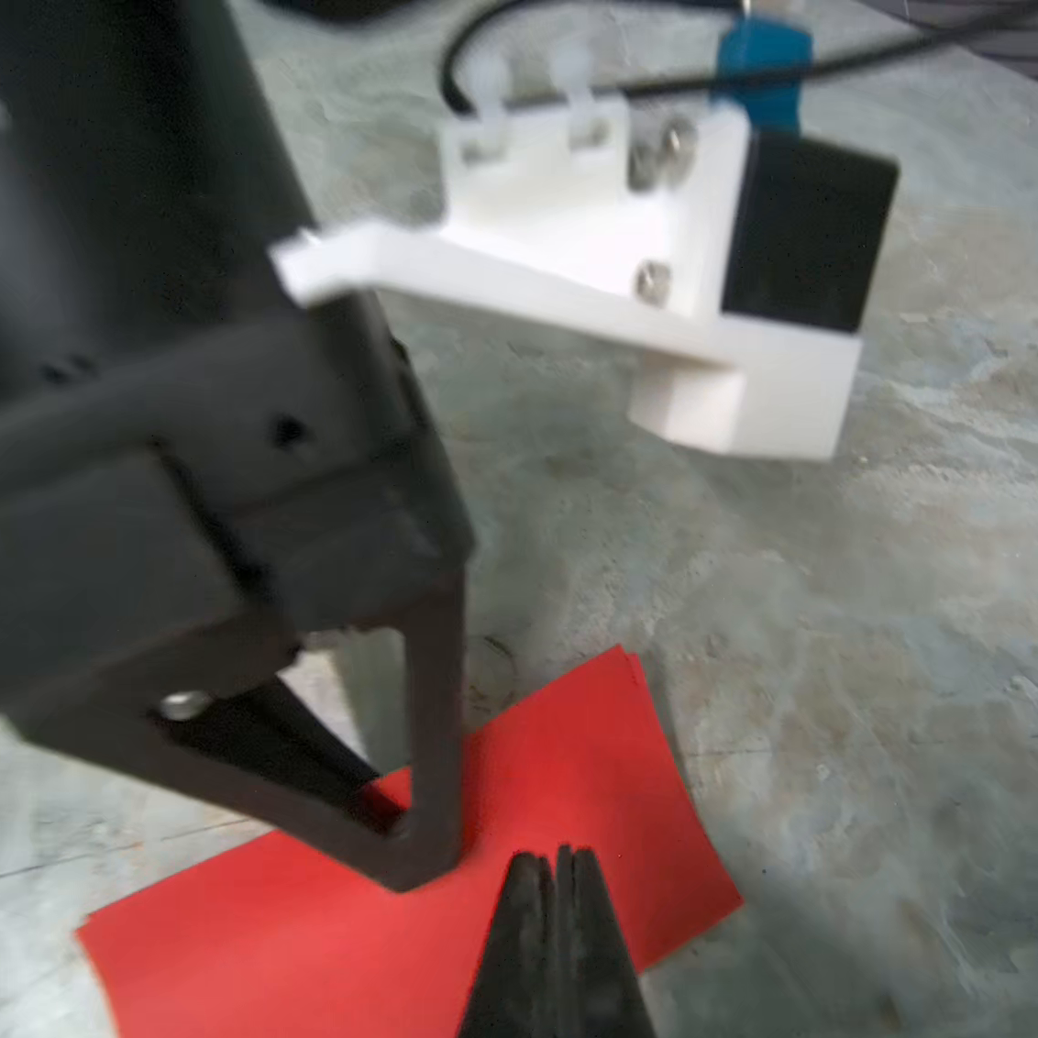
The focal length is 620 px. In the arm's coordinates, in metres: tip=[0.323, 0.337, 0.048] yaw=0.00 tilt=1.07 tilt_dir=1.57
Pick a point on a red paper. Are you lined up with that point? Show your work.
Red paper: at (285, 979)
Going straight down, the gripper lands at: (546, 927)
Error right in the picture ≈ -0.053 m
Error up in the picture ≈ -0.010 m
Picture right, in the arm's axes = (cos(yaw), sin(yaw)) = (cos(0.00), sin(0.00)) = (1.000, 0.000)
Picture up, in the arm's axes = (-sin(yaw), cos(yaw)) = (0.000, 1.000)
Move = error right × picture right + error up × picture up = -0.053 × (1.000, 0.000) + (-0.010) × (0.000, 1.000) = (-0.053, -0.010) m
Target = tip + move = (0.323, 0.337) + (-0.053, -0.010) = (0.270, 0.327) m
Length of the move = √((-0.053)² + (-0.010)²) = 0.054 m
Lined up (within 0.02 m)? 0.054 ≥ 0.02, so no
